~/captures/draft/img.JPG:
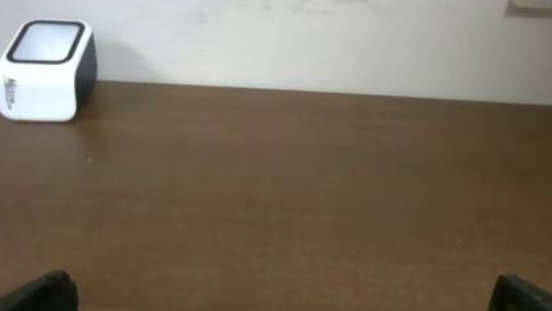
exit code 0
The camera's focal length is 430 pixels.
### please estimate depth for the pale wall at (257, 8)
Roughly 580 millimetres.

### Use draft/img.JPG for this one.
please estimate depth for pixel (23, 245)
Depth: 336 millimetres.

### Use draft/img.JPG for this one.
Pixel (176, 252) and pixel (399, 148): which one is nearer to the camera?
That's pixel (176, 252).

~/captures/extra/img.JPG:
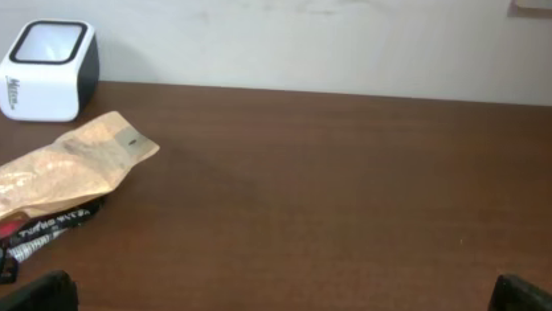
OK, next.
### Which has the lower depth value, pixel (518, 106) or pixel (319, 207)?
Pixel (319, 207) is closest.

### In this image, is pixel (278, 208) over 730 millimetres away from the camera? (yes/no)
no

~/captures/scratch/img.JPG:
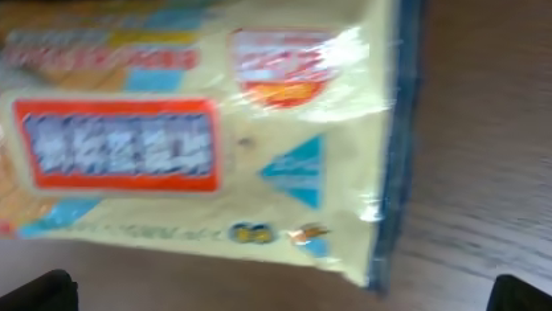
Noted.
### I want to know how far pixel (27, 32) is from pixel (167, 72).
Close to 63 millimetres.

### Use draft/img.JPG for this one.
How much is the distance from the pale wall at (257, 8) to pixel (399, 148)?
That's roughly 269 millimetres.

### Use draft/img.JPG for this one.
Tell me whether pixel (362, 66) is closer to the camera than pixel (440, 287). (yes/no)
no

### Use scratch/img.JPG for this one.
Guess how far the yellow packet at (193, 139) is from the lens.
Roughly 174 millimetres from the viewpoint.

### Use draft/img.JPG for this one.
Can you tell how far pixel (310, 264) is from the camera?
It's about 339 millimetres away.

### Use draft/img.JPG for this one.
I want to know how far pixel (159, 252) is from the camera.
Roughly 341 millimetres from the viewpoint.

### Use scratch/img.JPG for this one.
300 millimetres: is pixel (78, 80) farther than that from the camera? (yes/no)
no

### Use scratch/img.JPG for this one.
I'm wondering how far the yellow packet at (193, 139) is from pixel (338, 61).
Roughly 65 millimetres in a straight line.

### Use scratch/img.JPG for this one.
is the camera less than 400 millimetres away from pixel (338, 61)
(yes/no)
yes

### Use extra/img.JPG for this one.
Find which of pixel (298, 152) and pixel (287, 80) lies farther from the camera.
That's pixel (287, 80).

